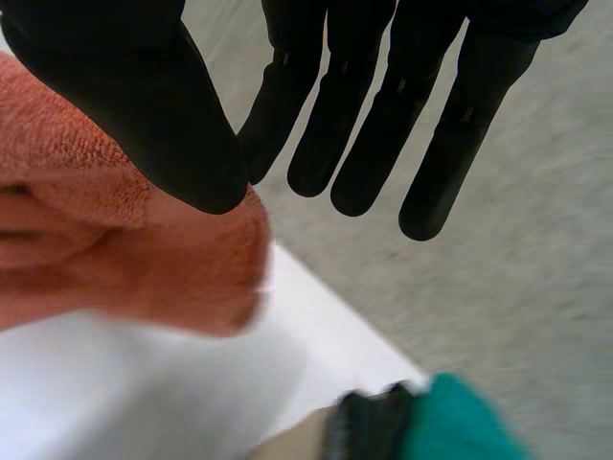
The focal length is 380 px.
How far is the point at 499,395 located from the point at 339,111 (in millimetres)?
576

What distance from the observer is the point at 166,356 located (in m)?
0.297

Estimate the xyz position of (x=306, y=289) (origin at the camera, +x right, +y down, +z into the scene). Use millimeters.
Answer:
(4, 90, 538)

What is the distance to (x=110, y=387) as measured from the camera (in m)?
0.249

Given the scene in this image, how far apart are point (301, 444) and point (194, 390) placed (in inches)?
3.53

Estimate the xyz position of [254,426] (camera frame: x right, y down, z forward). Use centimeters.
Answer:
(-3.8, 15.6, 29.2)

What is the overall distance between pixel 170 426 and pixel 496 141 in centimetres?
48.3

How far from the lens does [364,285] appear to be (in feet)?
1.896

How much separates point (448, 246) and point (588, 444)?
33.8 centimetres

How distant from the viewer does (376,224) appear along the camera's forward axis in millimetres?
555

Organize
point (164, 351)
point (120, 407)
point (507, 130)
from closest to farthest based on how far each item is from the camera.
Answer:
point (120, 407) → point (164, 351) → point (507, 130)

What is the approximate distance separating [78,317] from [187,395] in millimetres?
98

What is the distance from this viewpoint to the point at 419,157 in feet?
1.709

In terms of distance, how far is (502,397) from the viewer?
0.548 metres

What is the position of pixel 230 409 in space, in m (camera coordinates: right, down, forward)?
(-0.057, 0.142, 0.292)

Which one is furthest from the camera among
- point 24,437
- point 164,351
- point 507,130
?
point 507,130

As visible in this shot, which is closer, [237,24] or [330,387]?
[330,387]

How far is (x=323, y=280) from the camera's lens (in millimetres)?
596

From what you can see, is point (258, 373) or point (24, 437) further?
point (258, 373)

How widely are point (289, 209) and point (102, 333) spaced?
1.169 feet

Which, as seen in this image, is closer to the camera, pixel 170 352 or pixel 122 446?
pixel 122 446

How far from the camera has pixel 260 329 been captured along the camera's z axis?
1.308 ft

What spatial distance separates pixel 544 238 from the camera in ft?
1.617
